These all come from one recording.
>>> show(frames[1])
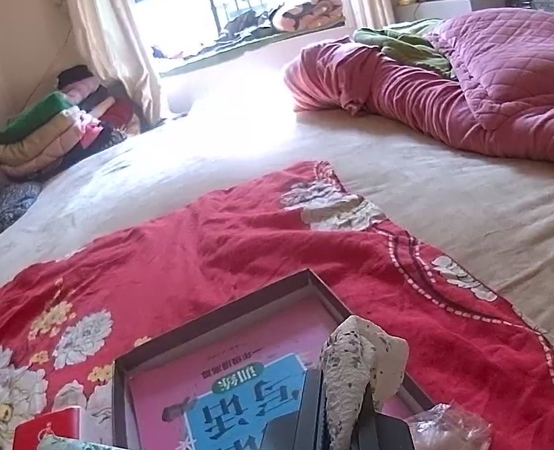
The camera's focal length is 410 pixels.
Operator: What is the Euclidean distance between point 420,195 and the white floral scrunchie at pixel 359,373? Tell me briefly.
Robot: Estimated: 49.8 centimeters.
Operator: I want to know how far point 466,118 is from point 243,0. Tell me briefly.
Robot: Approximately 332.9 centimeters.
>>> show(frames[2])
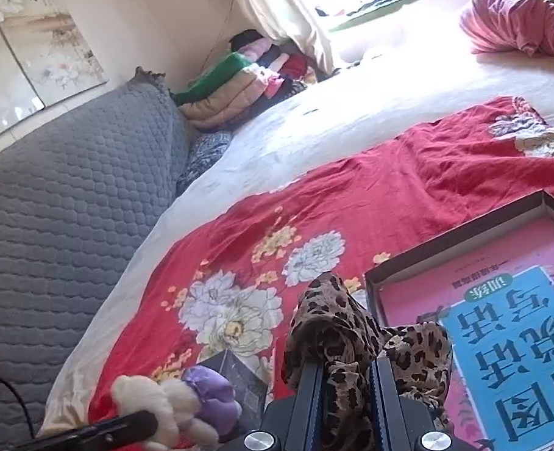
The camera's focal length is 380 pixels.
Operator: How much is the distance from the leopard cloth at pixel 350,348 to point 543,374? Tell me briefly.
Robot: Straight line: 21.1 centimeters.
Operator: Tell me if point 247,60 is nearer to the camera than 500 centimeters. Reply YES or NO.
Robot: YES.
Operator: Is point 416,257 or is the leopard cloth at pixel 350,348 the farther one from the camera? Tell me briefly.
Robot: Point 416,257.
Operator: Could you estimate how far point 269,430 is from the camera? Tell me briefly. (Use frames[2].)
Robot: Approximately 7.8 centimeters.
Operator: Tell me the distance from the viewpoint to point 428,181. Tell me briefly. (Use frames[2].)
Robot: About 52.4 centimeters.
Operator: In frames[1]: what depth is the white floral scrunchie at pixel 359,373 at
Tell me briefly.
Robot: It's about 10.4 centimeters away.
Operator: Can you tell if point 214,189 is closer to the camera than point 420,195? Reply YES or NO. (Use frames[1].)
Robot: NO.
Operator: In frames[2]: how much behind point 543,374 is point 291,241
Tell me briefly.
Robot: Point 291,241 is farther by 41.7 centimeters.
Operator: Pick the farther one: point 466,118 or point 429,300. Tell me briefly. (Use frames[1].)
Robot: Point 466,118.
